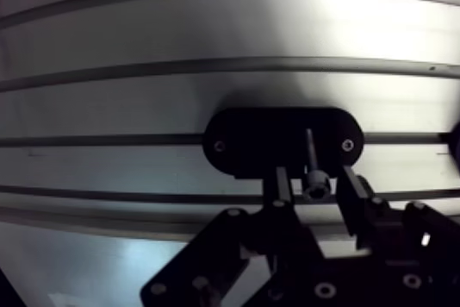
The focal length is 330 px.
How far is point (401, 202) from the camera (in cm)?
23.3
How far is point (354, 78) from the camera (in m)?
0.197
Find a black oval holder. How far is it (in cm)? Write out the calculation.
Position in the image: (245, 142)
Endpoints: (202, 143), (363, 143)
Apparent span = 363 − 202 = 161 px
True span ≈ 10.4 cm
Depth = focal length × true span / apparent span = 330 × 10.4 / 161 = 21.3 cm
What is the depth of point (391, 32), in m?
0.181
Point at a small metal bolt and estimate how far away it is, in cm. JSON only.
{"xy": [312, 159], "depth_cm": 18.5}
